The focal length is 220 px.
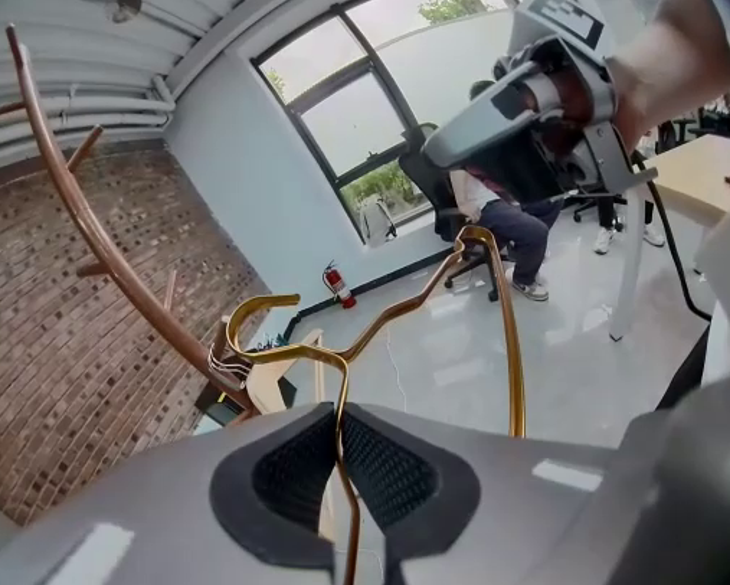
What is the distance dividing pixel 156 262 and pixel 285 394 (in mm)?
1337

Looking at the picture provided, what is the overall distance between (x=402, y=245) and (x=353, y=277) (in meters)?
0.574

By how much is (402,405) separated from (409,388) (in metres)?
0.108

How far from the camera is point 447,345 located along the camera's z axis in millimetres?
1243

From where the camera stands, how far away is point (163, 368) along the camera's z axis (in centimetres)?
95.9

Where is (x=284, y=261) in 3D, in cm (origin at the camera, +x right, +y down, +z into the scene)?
(-82.1, -32.2, 211.2)

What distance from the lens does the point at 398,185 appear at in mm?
1999

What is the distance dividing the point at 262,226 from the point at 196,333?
117.5 centimetres

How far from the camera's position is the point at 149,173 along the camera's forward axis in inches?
46.59

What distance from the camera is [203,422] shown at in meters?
1.050

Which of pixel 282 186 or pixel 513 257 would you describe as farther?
pixel 282 186

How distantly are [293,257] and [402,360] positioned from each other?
4.808 ft

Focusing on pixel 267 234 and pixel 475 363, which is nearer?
pixel 475 363

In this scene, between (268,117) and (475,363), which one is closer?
(475,363)

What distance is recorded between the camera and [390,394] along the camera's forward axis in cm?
114.2

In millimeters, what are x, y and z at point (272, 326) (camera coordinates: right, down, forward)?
(-931, 347, 2062)

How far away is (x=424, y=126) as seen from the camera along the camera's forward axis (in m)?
1.248

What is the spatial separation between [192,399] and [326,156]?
2.283 metres

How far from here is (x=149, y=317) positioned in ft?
0.706

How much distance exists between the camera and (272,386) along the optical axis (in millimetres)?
298

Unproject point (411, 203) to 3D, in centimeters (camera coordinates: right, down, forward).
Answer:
(47.2, -88.3, 209.4)
